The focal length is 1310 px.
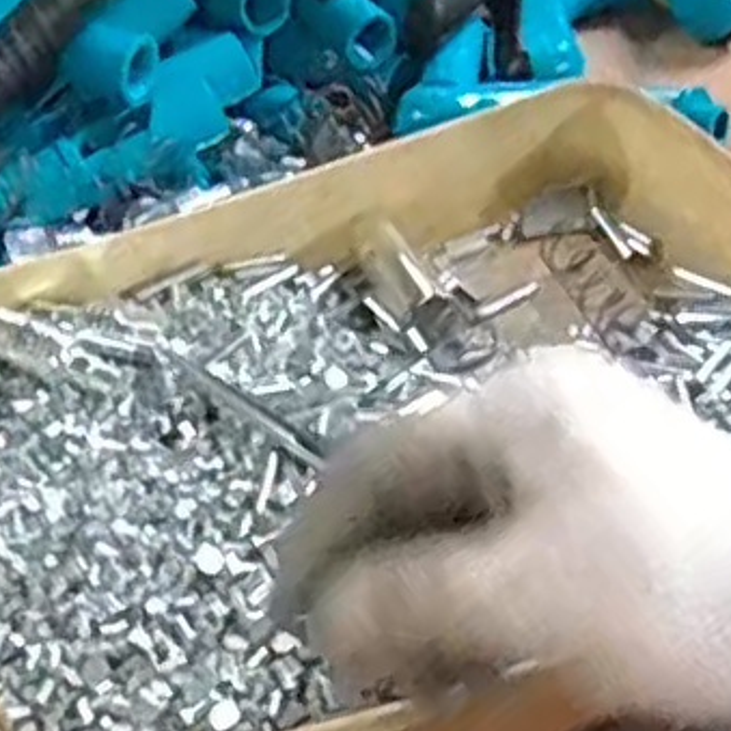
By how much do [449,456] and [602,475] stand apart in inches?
1.42

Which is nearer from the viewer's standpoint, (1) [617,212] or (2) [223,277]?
(2) [223,277]

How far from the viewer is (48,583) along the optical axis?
38.2 centimetres

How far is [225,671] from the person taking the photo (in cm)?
36.0

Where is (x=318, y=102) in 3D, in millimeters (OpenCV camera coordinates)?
(-21, -118, 583)

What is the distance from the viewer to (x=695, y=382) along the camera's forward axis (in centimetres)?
46.5

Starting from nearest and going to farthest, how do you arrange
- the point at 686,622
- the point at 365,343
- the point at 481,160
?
the point at 686,622 → the point at 365,343 → the point at 481,160

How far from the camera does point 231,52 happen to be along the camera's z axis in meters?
0.556

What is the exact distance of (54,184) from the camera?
1.673 ft

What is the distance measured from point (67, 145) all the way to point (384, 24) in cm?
17.0

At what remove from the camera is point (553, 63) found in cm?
62.9

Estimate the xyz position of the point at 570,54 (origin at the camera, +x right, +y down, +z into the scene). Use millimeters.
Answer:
(99, -151, 631)

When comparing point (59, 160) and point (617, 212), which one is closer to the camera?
point (59, 160)

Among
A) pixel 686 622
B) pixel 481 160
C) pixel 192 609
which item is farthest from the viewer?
pixel 481 160

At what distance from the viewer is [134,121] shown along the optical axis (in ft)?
1.757

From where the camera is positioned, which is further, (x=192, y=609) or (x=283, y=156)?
(x=283, y=156)

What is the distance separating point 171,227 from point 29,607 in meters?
0.178

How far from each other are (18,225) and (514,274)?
0.198 meters

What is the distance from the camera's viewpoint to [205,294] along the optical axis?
1.671 ft

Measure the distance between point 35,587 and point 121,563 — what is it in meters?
0.026

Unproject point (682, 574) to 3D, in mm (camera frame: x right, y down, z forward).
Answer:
(62, 41, 260)

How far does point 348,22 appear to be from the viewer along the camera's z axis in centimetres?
60.9

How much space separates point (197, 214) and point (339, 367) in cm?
8.3
